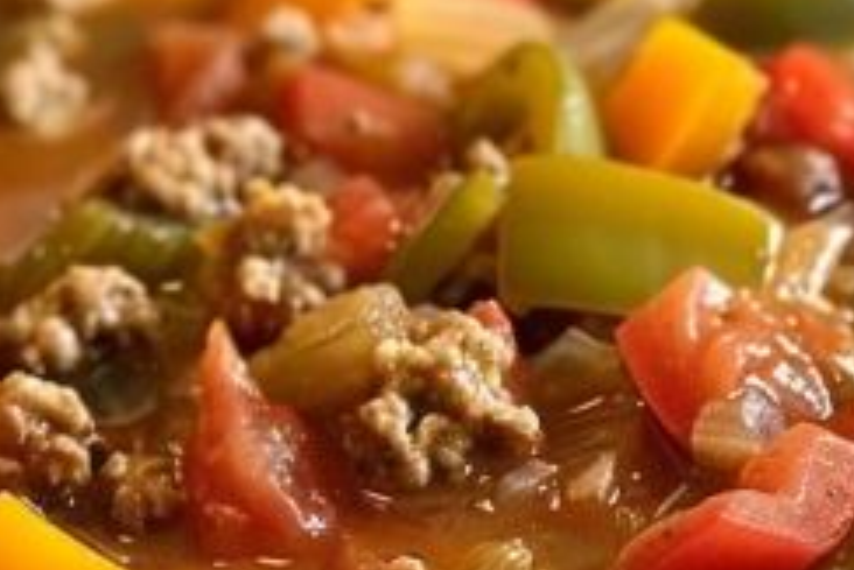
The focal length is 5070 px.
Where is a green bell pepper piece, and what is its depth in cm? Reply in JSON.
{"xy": [621, 236], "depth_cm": 74.9}
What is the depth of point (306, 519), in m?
0.704
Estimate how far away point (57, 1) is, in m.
0.889
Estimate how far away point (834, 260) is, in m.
0.774
